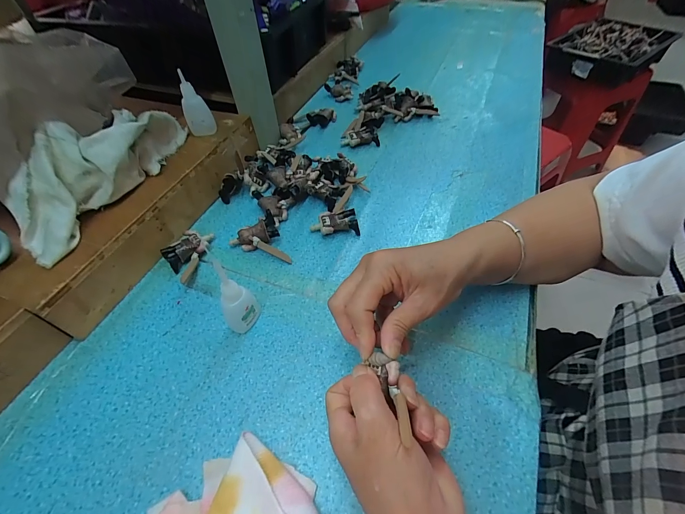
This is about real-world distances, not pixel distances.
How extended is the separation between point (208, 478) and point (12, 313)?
221 millimetres

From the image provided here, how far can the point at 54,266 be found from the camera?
0.30 m

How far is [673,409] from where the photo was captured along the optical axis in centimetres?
17.8

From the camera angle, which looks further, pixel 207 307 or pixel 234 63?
pixel 234 63

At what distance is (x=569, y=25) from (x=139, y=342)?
273.0cm

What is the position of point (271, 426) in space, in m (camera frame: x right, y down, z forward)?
(-0.059, 0.142, 0.267)

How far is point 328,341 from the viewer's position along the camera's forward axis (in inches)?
12.29

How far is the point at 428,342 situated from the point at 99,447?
0.29m

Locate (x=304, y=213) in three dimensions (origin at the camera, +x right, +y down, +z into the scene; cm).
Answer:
(-5.1, -5.8, 42.5)

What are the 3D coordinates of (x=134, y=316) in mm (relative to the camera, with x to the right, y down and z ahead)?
(-217, 63, 333)

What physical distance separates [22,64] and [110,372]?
0.33m

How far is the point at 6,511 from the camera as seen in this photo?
23.5cm

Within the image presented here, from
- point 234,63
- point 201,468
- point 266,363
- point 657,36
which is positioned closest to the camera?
point 201,468

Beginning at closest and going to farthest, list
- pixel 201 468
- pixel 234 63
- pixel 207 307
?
pixel 201 468
pixel 207 307
pixel 234 63

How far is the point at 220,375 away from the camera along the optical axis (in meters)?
0.29

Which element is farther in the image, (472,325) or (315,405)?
(472,325)

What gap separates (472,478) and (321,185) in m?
0.35

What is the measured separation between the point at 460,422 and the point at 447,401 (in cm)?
1.8

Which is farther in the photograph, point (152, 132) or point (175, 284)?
point (152, 132)

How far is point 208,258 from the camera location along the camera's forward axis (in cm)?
38.0

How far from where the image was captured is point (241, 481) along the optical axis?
218mm

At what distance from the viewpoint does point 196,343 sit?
313 mm

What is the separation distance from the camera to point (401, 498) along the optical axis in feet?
0.58
